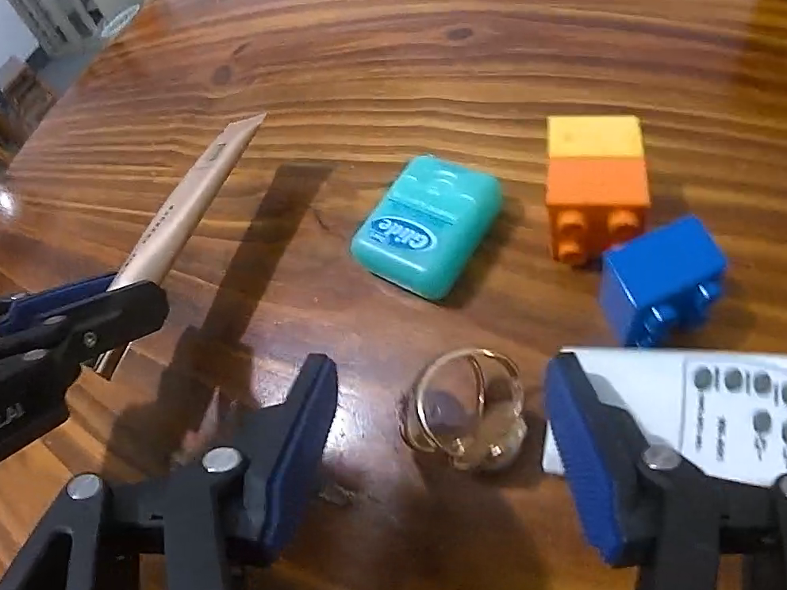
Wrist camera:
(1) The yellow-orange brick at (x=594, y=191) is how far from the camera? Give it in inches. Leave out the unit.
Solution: 5.5
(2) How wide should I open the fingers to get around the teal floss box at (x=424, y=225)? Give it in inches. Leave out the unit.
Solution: 1.6
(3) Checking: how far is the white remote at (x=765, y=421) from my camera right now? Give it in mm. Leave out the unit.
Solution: 105
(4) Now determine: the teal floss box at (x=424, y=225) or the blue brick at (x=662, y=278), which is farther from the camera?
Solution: teal floss box
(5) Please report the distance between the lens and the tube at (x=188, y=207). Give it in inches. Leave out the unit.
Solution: 6.9
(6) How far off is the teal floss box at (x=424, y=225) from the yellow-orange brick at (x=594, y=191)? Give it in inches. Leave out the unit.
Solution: 2.3
